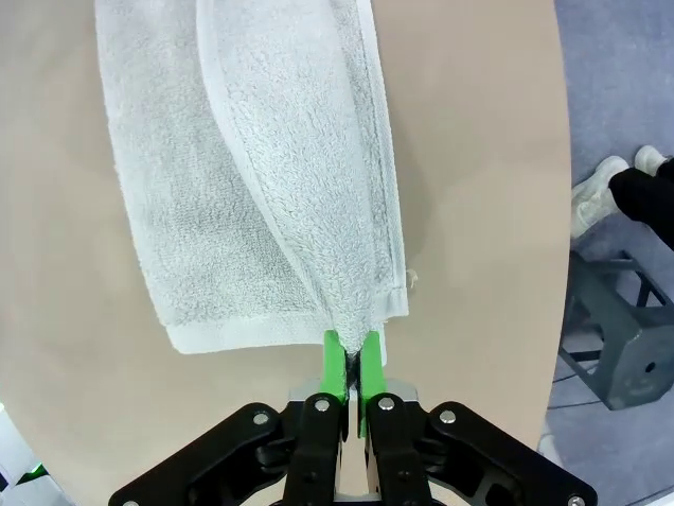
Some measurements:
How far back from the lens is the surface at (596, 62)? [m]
Somewhere near 0.861 m.
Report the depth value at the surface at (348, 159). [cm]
It's roughly 14.0 cm from the lens.
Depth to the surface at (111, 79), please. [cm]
Roughly 18.3 cm from the viewpoint.
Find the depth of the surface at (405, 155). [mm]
Close to 186 mm.
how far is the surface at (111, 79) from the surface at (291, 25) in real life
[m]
I get 0.127 m.
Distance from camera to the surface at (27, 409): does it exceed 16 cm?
yep
